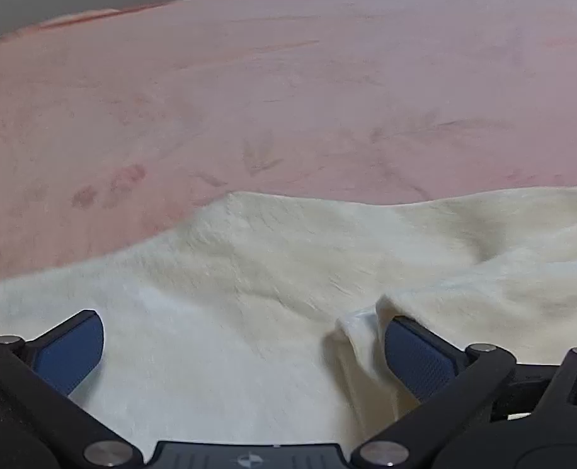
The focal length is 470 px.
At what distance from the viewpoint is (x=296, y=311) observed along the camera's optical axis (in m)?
0.198

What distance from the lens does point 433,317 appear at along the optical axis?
0.531 ft

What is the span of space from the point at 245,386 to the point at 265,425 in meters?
0.020

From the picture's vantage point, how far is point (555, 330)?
0.586 ft

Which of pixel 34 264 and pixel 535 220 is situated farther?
pixel 34 264

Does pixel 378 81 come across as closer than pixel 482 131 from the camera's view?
No

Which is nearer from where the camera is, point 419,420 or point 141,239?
point 419,420

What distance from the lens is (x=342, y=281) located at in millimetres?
205

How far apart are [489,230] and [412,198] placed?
6.9cm

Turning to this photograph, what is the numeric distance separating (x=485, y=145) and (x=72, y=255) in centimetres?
28.2

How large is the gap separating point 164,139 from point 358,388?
241 mm

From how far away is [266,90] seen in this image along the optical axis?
37.7 cm

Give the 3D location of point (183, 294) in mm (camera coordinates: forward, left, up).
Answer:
(208, 47, -27)

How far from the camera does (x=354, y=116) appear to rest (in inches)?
13.49

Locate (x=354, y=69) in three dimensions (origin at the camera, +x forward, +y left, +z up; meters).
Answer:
(0.399, -0.061, 0.146)

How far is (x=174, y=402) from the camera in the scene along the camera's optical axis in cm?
16.3

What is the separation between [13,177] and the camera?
1.004 feet
